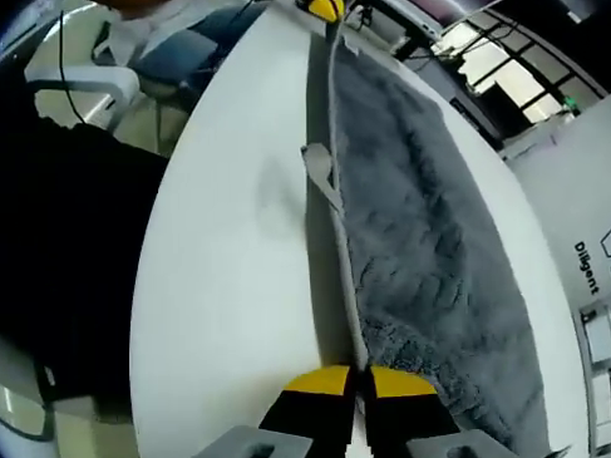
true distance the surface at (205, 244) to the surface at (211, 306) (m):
0.027
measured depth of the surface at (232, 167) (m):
0.135
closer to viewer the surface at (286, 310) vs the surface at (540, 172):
surface at (286, 310)
